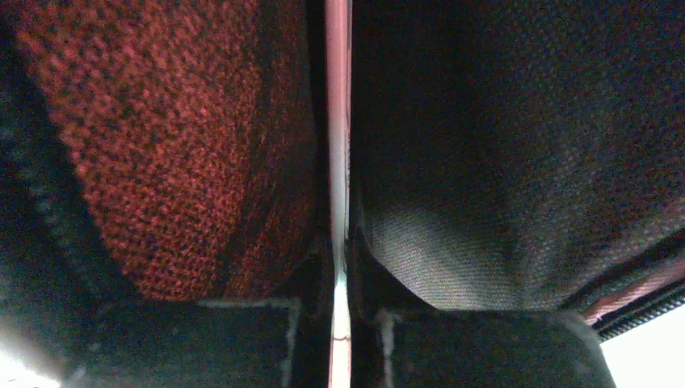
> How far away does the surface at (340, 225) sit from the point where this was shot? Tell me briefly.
The camera is 14.0 centimetres from the surface at (340, 225).
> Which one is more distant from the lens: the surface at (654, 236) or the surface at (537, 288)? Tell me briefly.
The surface at (537, 288) is more distant.
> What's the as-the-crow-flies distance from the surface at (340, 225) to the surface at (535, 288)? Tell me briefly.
Somewhere around 7.1 centimetres.
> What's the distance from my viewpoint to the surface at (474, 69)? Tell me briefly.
The depth is 9.7 centimetres.
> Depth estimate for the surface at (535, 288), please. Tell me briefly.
The depth is 10.3 centimetres.
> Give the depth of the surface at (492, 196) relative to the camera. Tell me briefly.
It's 10.6 centimetres away.
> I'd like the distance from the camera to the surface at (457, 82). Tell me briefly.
Roughly 10.3 centimetres from the viewpoint.
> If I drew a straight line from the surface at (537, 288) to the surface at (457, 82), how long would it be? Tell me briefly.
I get 6.6 centimetres.
